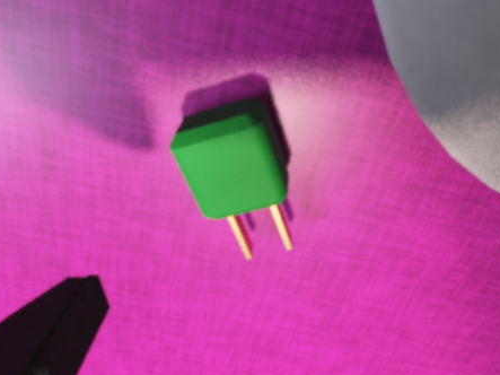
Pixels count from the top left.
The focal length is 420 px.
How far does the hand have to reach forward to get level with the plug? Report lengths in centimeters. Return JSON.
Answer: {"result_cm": 2.8}
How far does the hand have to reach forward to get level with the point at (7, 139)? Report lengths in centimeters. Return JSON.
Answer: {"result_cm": 4.4}
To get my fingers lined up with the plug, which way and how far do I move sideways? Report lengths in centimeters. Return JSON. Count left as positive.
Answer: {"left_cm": 2.6}
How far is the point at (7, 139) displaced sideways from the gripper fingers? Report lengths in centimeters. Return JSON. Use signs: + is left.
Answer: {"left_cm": 9.2}
